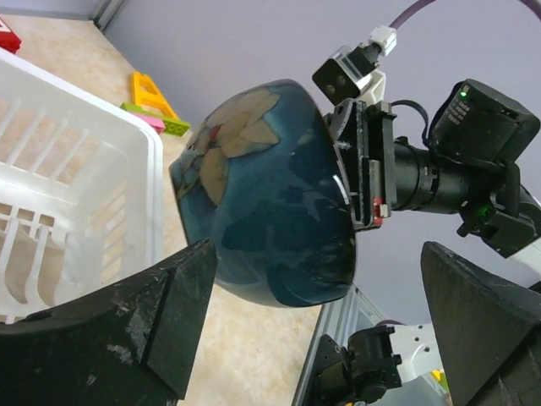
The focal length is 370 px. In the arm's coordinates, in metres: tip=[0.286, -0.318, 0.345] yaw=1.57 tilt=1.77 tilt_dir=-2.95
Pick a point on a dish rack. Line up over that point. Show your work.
Dish rack: pixel (57, 156)
Spot straight below the gripper: (302, 260)
Offset right in the image ≈ -0.145 m
Offset up in the image ≈ 0.238 m
Image right, in the arm's axes = (cos(yaw), sin(yaw)) = (cos(1.57), sin(1.57)) = (0.001, 1.000)
Image up, in the arm's axes = (-sin(yaw), cos(yaw)) = (-1.000, 0.001)
Move = offset right × image right + offset up × image up = -0.145 × (0.001, 1.000) + 0.238 × (-1.000, 0.001) = (-0.238, -0.145) m
Goal = tip + move = (0.286, -0.318) + (-0.238, -0.145) = (0.048, -0.463) m
Distance to move = √((-0.238)² + (-0.145)²) = 0.279 m
Lined up to begin with (within 0.02 m)? 0.279 ≥ 0.02, so no
